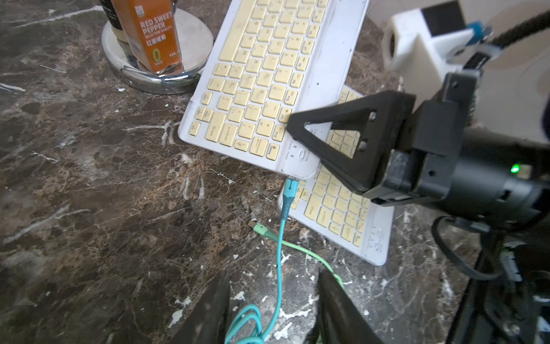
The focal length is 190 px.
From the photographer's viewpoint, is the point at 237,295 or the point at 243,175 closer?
the point at 237,295

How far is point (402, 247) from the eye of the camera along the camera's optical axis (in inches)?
9.96

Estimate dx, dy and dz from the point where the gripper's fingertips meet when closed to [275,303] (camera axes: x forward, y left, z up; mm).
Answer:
(100, -2, -75)

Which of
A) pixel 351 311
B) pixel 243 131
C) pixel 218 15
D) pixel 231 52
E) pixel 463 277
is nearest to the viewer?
pixel 351 311

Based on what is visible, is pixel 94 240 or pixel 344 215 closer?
pixel 94 240

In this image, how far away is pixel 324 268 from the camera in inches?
8.65

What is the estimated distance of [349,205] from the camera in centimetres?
25.1

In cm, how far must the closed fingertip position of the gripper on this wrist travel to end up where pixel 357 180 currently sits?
8.0

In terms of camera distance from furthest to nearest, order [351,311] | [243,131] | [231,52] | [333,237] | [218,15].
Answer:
[218,15]
[333,237]
[231,52]
[243,131]
[351,311]

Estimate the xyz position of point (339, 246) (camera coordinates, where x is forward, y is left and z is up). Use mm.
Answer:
(233, -80, -85)

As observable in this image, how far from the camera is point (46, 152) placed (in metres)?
0.198

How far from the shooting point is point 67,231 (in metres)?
0.178

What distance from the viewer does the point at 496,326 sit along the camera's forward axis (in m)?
0.234

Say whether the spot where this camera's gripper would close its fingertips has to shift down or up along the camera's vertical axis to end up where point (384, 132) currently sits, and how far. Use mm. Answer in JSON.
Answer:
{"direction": "up", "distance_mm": 75}

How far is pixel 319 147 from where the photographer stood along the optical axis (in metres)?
0.150

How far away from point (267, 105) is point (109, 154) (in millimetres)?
183

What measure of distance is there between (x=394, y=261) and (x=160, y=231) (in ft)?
0.905

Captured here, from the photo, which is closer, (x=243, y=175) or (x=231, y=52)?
(x=231, y=52)

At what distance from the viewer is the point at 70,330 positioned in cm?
15.5

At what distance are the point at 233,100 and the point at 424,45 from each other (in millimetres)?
158

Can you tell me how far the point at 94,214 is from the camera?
187mm

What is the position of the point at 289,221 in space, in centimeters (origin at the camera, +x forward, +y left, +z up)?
(23.0, -2.0, -5.6)

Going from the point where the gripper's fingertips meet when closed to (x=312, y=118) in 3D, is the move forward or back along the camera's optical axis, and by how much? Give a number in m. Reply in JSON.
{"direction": "forward", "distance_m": 0.063}

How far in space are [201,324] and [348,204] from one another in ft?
0.737

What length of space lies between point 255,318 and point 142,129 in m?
0.231

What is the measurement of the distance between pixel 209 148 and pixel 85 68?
8.33 inches

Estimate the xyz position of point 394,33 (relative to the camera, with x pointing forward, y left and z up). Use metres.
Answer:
(0.151, -0.096, 0.102)
